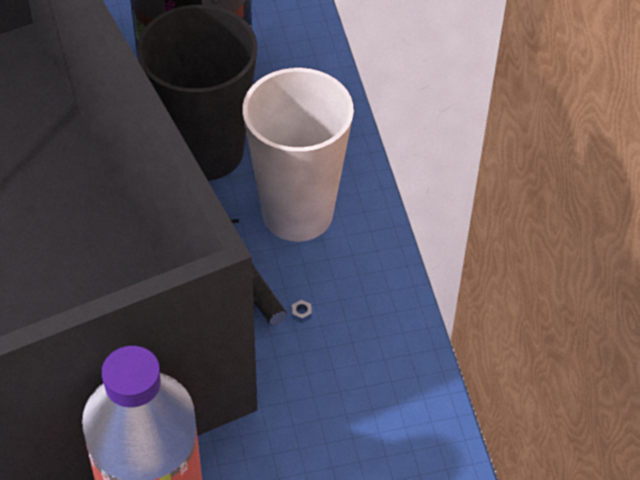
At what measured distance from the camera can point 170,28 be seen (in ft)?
3.291

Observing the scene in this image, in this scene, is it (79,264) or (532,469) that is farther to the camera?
(532,469)

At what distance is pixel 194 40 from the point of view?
3.342ft

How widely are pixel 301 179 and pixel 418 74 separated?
4.123ft

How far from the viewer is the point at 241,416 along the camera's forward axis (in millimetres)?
931

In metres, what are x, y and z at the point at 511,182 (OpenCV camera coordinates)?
(0.198, -0.059, 1.496)

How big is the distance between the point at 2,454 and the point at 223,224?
0.185 meters

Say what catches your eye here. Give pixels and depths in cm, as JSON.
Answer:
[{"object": "battery", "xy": [266, 300], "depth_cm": 96.9}, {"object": "bottle", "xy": [140, 422], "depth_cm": 77.0}]

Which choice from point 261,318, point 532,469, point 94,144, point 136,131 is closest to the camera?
point 136,131

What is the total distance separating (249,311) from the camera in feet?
2.755

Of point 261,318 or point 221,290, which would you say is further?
point 261,318

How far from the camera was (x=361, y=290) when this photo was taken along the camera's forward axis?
0.992m

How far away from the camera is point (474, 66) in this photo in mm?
2188

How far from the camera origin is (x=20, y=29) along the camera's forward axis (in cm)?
112.9

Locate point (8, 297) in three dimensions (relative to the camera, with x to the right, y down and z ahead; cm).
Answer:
(-21.1, 3.9, 98.0)

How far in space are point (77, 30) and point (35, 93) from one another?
0.440ft

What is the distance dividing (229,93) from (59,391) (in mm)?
254

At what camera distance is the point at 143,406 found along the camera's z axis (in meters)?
0.767
